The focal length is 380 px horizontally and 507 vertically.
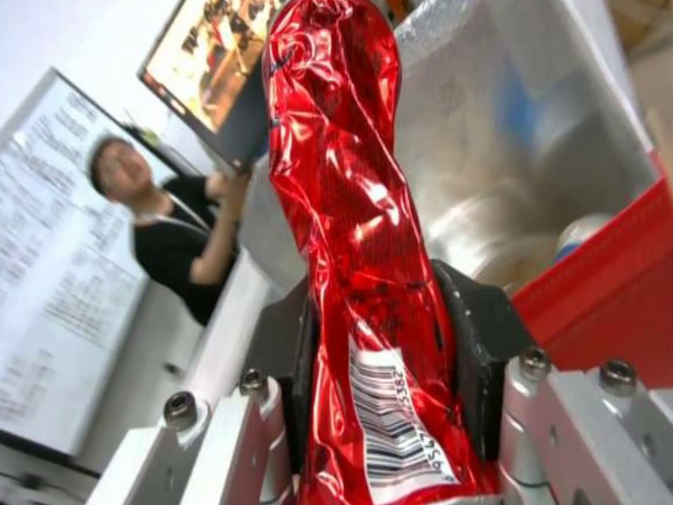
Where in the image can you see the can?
(345, 238)

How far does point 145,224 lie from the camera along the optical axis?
142.6 centimetres

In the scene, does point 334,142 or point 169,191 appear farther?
point 169,191

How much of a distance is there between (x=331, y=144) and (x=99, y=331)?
2.33 metres

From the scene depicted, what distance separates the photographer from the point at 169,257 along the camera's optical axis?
141.2 centimetres

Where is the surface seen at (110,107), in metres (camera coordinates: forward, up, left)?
(2.037, 0.578, 1.200)

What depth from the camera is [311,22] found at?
0.12 m

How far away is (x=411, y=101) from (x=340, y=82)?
20.4cm

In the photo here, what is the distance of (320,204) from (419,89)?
21.6cm

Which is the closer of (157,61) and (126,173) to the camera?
(157,61)

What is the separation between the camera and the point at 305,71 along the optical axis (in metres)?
0.11

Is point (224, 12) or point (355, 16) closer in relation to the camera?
point (355, 16)

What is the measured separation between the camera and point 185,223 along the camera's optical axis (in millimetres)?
1454

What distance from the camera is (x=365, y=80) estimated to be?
0.12m

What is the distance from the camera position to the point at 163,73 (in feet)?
3.19

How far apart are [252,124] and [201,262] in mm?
527

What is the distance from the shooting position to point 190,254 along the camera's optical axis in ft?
4.66

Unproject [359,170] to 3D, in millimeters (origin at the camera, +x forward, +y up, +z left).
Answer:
(107, 17, -7)
